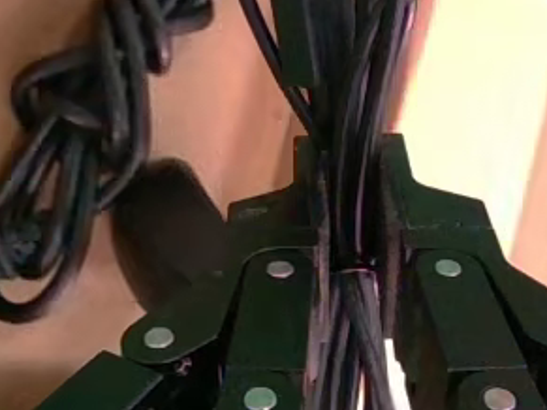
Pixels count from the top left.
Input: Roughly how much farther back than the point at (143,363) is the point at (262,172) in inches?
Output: 8 in
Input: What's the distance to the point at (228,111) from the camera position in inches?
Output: 11 in
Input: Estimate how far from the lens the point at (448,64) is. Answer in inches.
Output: 13 in
